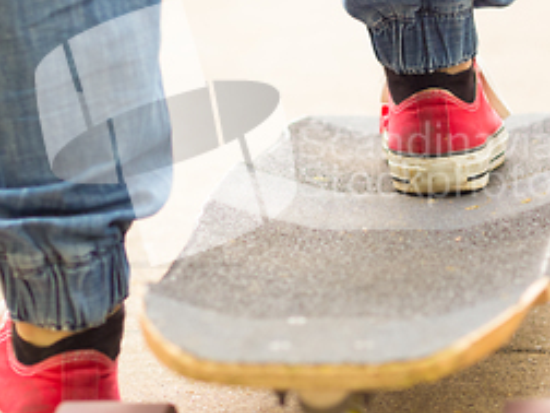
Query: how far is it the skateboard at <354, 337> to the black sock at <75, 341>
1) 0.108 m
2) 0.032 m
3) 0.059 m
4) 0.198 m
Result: 4)
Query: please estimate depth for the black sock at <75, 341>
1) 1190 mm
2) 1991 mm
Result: 1)
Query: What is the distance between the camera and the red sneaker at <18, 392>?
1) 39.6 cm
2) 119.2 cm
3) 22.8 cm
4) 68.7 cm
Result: 2)
